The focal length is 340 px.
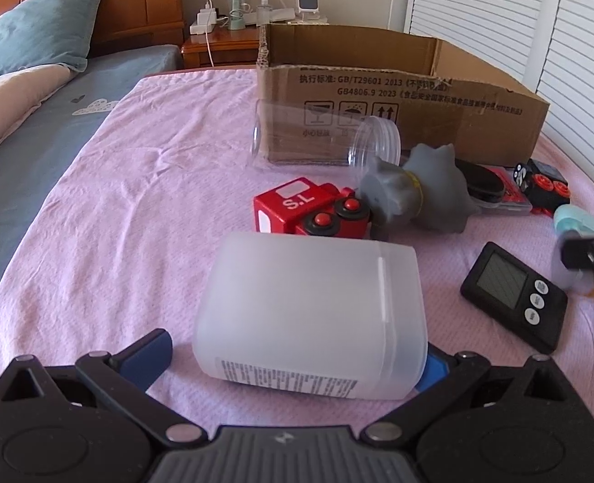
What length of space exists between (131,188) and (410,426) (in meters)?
0.24

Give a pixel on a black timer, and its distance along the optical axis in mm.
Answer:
(513, 294), 165 mm

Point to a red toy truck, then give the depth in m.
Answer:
[310, 212], 0.177 m

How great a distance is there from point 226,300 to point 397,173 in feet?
0.38

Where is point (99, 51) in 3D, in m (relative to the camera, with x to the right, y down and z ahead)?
(-0.661, -0.655, 0.880)

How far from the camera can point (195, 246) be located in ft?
0.64

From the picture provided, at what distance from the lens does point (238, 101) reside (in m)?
0.34

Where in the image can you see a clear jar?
[324, 137]

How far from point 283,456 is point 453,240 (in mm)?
189

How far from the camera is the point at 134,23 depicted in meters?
0.86

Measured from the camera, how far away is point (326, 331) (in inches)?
4.33

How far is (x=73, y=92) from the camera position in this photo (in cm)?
63.1

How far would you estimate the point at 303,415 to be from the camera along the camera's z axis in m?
0.13

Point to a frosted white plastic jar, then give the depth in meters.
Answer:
(310, 315), 0.114 meters

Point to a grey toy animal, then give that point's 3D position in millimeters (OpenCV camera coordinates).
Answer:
(420, 192), at (69, -28, 181)

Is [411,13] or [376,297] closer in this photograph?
[376,297]

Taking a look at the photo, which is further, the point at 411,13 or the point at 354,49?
the point at 411,13

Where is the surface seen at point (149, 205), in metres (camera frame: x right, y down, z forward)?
(-0.102, -0.026, 0.220)

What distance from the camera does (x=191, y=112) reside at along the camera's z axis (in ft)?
1.07

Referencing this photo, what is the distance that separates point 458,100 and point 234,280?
0.21 m

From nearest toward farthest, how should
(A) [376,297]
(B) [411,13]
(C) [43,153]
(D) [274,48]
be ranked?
(A) [376,297] < (D) [274,48] < (C) [43,153] < (B) [411,13]

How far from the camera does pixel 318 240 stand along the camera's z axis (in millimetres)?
136
